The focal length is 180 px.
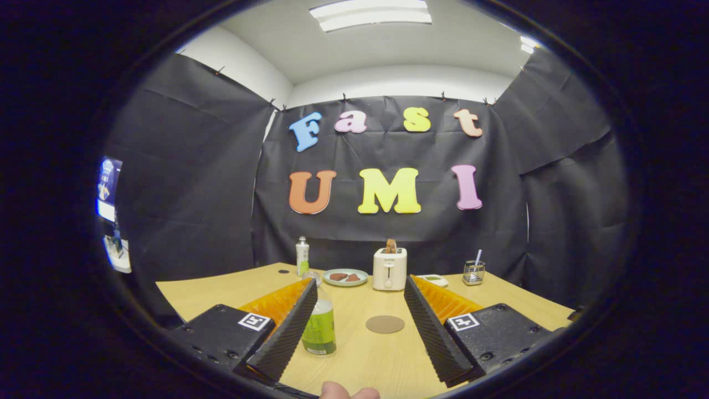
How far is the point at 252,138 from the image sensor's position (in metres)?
1.010

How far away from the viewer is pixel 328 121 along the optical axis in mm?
1176

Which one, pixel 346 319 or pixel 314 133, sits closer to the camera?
pixel 346 319

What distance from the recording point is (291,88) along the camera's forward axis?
1.628 meters

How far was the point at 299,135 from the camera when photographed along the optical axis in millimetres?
1173

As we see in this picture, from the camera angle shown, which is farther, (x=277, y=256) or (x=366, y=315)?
(x=277, y=256)

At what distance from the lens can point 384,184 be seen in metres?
0.995

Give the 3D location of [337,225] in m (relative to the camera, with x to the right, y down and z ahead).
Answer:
(-0.125, 0.139, 0.971)

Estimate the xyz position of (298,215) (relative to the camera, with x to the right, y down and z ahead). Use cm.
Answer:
(-36.6, 8.2, 102.0)

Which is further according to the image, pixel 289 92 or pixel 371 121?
pixel 289 92

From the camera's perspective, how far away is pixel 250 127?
3.195 feet

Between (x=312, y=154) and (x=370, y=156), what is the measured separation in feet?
1.268

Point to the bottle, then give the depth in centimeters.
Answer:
[319,324], 19.9 centimeters

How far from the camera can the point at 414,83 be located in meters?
1.236

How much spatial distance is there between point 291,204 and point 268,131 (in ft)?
2.356

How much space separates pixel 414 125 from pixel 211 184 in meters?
1.329

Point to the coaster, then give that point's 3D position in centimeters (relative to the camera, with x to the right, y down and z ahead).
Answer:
[385, 324], at (6.3, 34.3, 33.7)

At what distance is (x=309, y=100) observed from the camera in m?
1.450

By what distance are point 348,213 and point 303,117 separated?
37.59 inches
